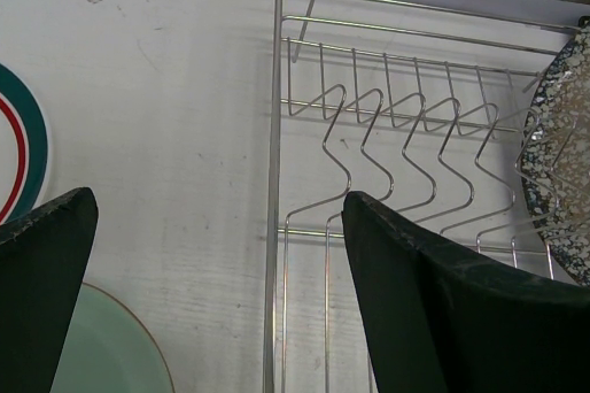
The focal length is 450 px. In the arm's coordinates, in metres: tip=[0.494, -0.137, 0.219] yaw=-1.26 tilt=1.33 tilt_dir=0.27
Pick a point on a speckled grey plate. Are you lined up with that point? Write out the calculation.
Speckled grey plate: at (572, 95)
Where the gripper would land if it went straight down: (184, 289)
Error right in the image ≈ 0.301 m
Error up in the image ≈ 0.145 m
Image right, in the arm's axes = (cos(yaw), sin(yaw)) = (cos(-1.26), sin(-1.26)) = (0.306, -0.952)
Image up, in the arm's axes = (-sin(yaw), cos(yaw)) = (0.952, 0.306)
Move = error right × image right + error up × image up = 0.301 × (0.306, -0.952) + 0.145 × (0.952, 0.306) = (0.230, -0.242) m
Target = tip + move = (0.494, -0.137) + (0.230, -0.242) = (0.724, -0.379) m
Length of the move = √(0.230² + (-0.242)²) = 0.334 m
Lined up (within 0.02 m)? 0.334 ≥ 0.02, so no
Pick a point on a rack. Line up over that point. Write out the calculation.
Rack: at (404, 95)
Where the gripper would land if it went straight down: (184, 289)
Error right in the image ≈ 0.195 m
Error up in the image ≈ 0.177 m
Image right, in the arm's axes = (cos(yaw), sin(yaw)) = (cos(-1.26), sin(-1.26)) = (0.306, -0.952)
Image up, in the arm's axes = (-sin(yaw), cos(yaw)) = (0.952, 0.306)
Move = error right × image right + error up × image up = 0.195 × (0.306, -0.952) + 0.177 × (0.952, 0.306) = (0.228, -0.131) m
Target = tip + move = (0.494, -0.137) + (0.228, -0.131) = (0.722, -0.268) m
Length of the move = √(0.228² + (-0.131)²) = 0.263 m
Lined up already (within 0.02 m)? 0.263 ≥ 0.02, so no
